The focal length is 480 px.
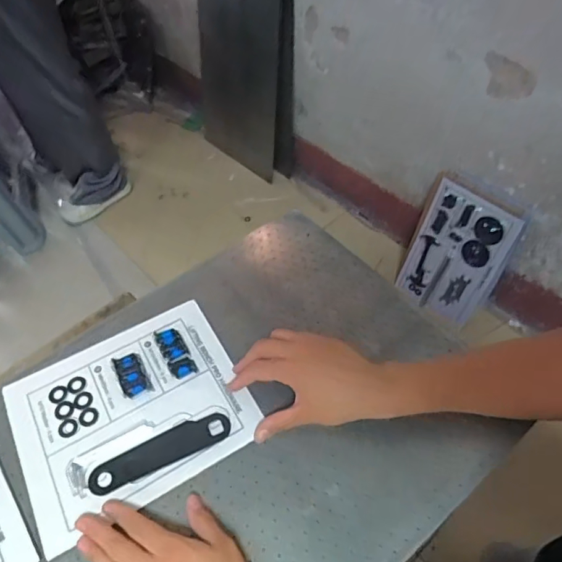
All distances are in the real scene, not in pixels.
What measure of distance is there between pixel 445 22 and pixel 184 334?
931 mm

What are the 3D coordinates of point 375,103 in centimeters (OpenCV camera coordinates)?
(27.4, -51.3, 138.7)

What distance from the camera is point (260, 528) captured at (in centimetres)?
42.8

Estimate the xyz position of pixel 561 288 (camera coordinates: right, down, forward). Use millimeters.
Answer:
(709, 18, 1215)

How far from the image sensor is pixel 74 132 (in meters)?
1.483

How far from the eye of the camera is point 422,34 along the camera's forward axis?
1.122 m

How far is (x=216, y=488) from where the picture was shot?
0.450 meters

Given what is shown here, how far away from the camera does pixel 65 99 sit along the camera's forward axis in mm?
1411

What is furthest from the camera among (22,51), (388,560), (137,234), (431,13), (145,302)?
(137,234)

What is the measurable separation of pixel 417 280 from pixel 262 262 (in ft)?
3.014

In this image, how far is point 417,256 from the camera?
54.89 inches

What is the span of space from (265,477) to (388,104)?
119.4 centimetres

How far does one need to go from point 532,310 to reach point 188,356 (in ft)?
3.665

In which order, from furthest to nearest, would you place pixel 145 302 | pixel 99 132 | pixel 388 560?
pixel 99 132 > pixel 145 302 > pixel 388 560

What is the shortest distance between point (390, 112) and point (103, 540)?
1297mm

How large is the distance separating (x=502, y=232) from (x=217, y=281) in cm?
86.6

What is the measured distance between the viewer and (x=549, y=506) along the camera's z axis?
106.9 cm

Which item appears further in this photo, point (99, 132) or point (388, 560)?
point (99, 132)

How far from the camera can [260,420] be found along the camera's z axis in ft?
1.595

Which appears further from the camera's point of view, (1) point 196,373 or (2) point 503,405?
(1) point 196,373

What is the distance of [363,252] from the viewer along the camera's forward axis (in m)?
1.693

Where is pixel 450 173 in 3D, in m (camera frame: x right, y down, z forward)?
(0.428, -0.272, 1.212)

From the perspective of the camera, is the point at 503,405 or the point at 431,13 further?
the point at 431,13
